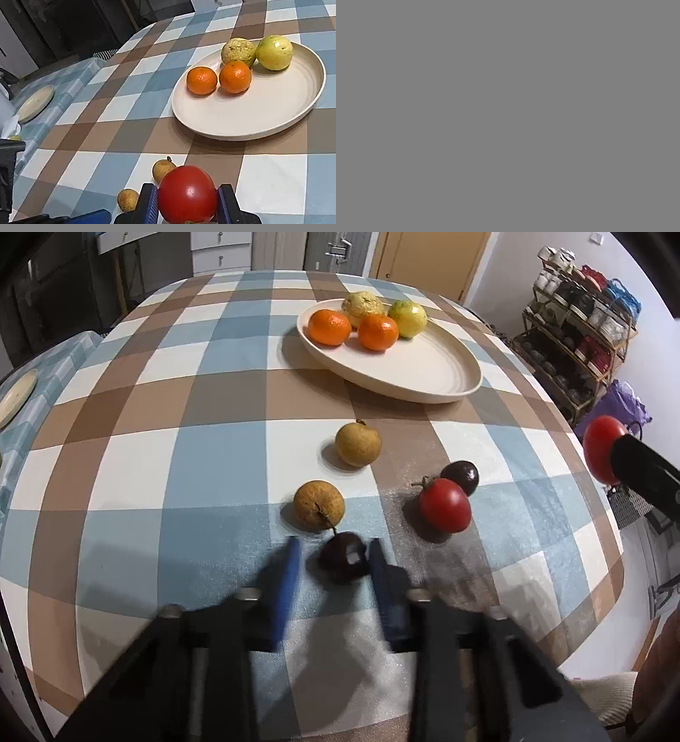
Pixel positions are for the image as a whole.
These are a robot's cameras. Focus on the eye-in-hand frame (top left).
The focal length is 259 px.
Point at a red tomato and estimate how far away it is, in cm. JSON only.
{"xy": [188, 195], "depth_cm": 11.8}
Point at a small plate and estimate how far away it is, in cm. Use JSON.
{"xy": [35, 103], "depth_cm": 88.6}
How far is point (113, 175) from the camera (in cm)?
32.4
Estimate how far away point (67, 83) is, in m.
0.943
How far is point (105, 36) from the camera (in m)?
2.132
